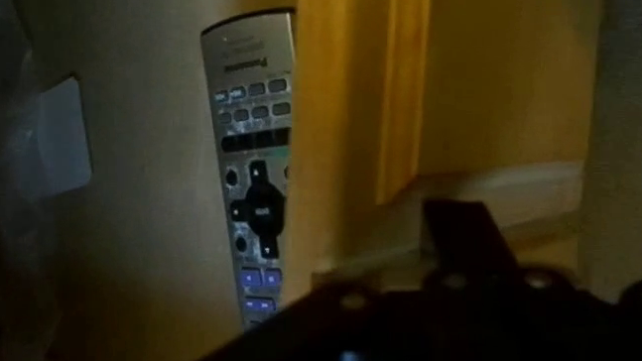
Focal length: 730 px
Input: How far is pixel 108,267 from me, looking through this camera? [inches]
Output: 15.8 inches
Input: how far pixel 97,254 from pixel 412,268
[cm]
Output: 28.4 centimetres
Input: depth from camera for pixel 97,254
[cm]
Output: 40.4 centimetres
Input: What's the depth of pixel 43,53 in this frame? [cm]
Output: 41.3 centimetres
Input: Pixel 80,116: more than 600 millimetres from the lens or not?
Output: no
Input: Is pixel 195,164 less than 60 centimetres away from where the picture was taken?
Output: yes
